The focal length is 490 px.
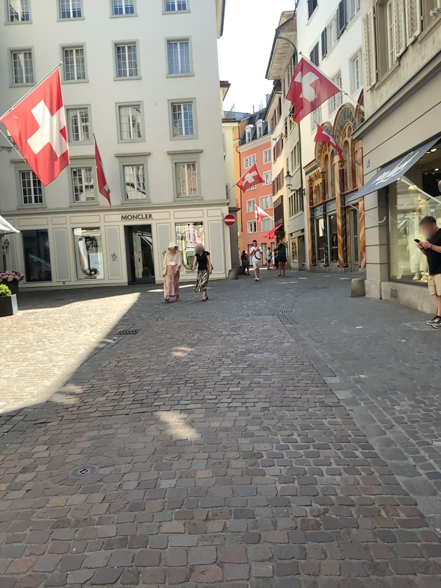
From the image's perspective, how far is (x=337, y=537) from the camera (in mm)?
2215

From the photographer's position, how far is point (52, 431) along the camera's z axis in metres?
3.73

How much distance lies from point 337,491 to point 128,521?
3.60ft

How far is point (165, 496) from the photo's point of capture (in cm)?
261

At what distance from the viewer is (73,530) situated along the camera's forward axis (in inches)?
92.6

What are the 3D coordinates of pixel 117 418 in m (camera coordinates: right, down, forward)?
(-0.83, 1.01, 3.92)

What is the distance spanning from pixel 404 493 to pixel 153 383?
2804 millimetres

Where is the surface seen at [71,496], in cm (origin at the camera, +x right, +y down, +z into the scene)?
(-82, 112, 269)

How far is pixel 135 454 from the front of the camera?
3.18m

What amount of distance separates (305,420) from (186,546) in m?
1.74

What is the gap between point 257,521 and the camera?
2342 mm

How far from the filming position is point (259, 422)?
3676 millimetres

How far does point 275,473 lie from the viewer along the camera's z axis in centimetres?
283

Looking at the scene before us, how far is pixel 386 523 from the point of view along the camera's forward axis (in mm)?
2320

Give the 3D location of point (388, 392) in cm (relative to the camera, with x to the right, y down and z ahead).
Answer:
(146, 88, 428)
